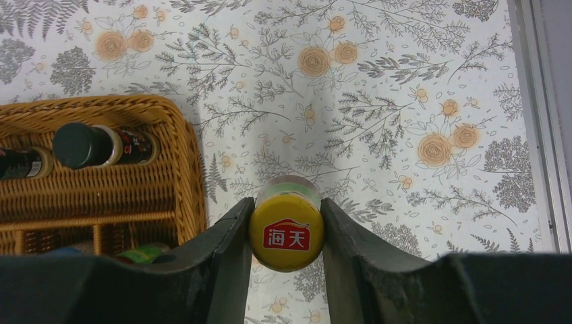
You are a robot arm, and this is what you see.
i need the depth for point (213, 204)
358 millimetres or so.
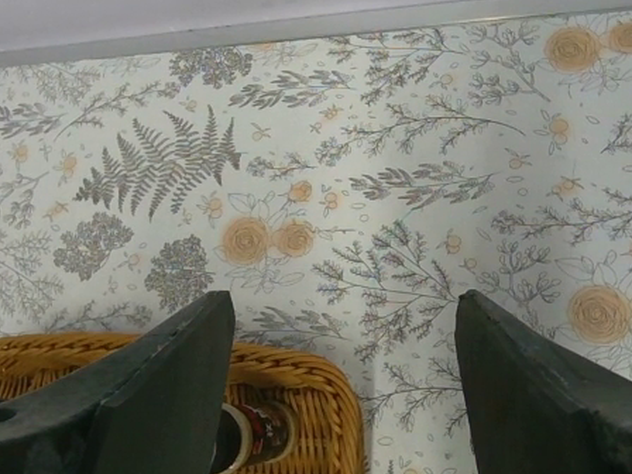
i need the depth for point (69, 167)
556 millimetres or so.
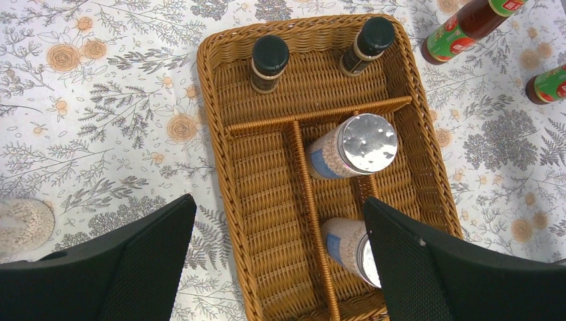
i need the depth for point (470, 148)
472 millimetres or so.
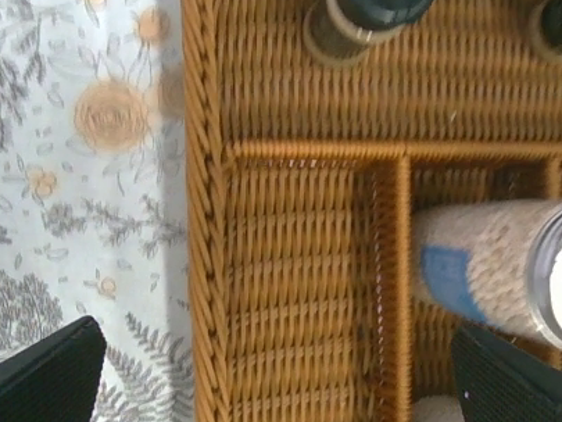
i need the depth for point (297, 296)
341 millimetres or so.
